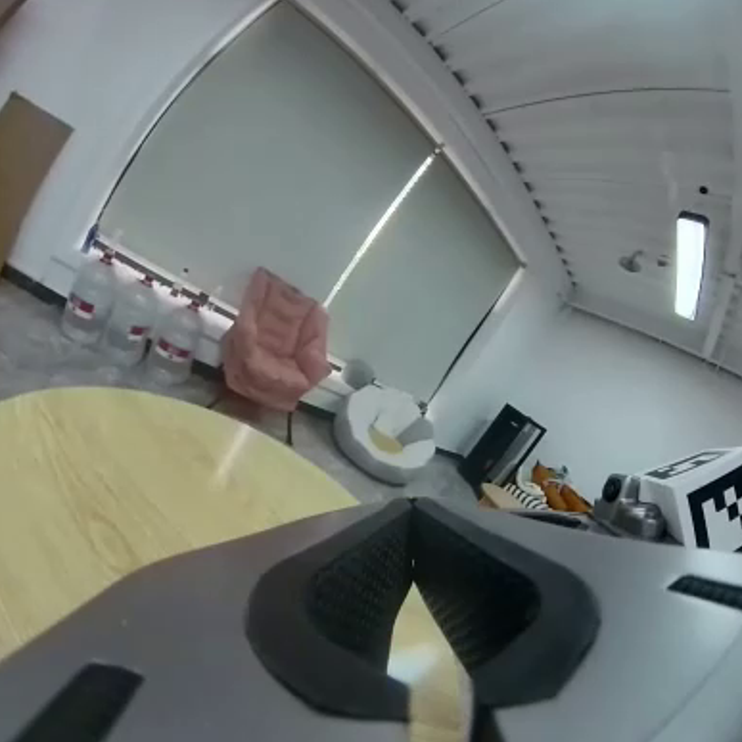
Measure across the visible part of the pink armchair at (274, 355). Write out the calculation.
Actual span: about 59.7 cm
Opposite edges: (229, 330), (320, 380)
Apparent span = sqrt((320 - 229)^2 + (380 - 330)^2) = 104 px
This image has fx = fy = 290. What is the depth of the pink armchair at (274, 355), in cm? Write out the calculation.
Depth = focal length * actual span / apparent span = 290 * 59.7 / 104 = 166.5 cm
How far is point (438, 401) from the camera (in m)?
3.186
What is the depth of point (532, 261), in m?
3.083
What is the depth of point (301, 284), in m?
2.038
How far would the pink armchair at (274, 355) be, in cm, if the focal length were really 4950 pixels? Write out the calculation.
Depth = focal length * actual span / apparent span = 4950 * 59.7 / 104 = 2841.5 cm
